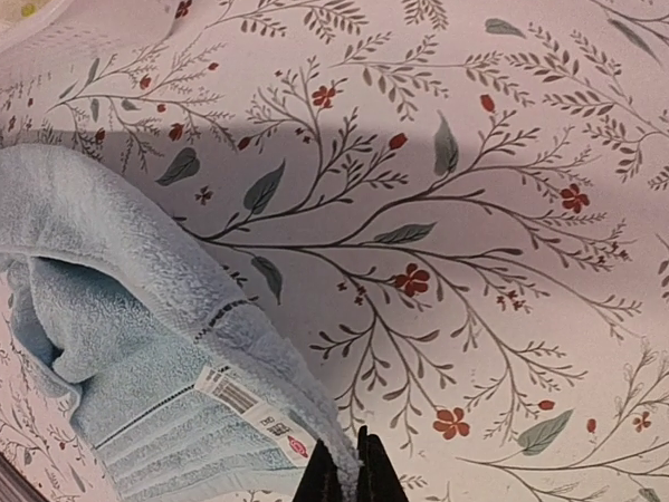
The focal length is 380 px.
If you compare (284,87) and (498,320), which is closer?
(498,320)

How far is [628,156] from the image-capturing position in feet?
0.490

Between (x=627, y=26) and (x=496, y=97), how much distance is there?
104 mm

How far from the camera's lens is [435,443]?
0.172m

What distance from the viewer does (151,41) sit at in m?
0.212

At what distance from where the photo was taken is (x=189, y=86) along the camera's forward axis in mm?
215

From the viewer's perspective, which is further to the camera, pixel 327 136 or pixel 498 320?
pixel 327 136

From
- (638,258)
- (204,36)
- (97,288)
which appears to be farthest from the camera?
(204,36)

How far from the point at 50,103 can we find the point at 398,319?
1.119 ft

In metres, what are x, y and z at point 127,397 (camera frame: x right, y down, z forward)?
(-0.124, 0.087, 0.194)

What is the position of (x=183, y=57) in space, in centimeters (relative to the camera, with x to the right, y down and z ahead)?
(-10.1, -12.9, 21.8)

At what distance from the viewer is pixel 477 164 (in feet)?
0.560

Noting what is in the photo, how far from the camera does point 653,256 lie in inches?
5.70

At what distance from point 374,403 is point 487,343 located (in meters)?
0.064

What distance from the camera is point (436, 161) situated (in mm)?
176

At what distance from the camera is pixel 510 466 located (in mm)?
161

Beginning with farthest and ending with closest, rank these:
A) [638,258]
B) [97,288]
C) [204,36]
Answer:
[204,36] → [97,288] → [638,258]

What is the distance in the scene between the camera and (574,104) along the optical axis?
0.157m

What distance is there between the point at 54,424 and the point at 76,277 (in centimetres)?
18.4

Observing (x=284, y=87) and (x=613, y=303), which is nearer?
(x=613, y=303)

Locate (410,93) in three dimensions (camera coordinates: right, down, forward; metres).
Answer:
(0.038, -0.080, 0.180)

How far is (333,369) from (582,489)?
15.8 cm

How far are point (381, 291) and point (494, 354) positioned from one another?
6.3 centimetres
